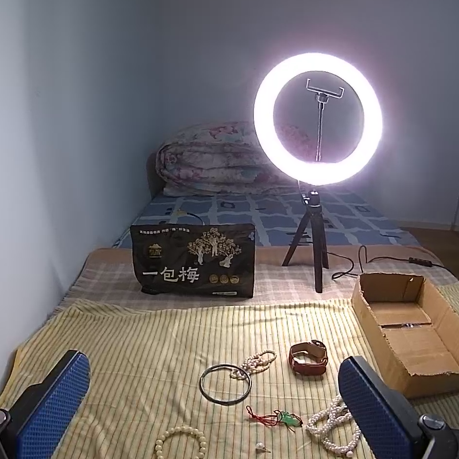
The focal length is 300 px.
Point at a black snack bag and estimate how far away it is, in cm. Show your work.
Position in the image: (194, 266)
Edges: (131, 260), (254, 261)
Size in the image = √((254 − 131)² + (261 − 260)²) = 123 px
Real size ≈ 23.8 cm
Distance from the camera = focal length × real size ÷ size in the image = 300 × 23.8 ÷ 123 = 58.0 cm
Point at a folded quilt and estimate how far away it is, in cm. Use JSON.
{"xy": [210, 160], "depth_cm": 126.7}
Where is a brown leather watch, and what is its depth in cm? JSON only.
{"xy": [308, 359], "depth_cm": 42.8}
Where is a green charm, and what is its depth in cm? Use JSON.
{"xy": [275, 417], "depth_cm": 34.3}
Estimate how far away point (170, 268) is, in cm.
58.2
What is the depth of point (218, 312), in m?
0.542
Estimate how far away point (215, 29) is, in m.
1.334
